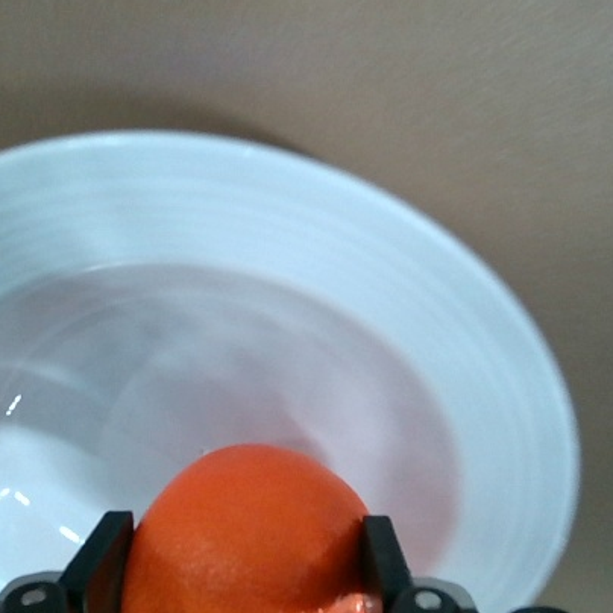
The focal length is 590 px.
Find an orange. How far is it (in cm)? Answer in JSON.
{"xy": [246, 603], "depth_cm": 12.6}
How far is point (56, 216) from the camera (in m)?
0.146
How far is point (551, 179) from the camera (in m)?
0.147
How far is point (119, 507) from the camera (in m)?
0.200
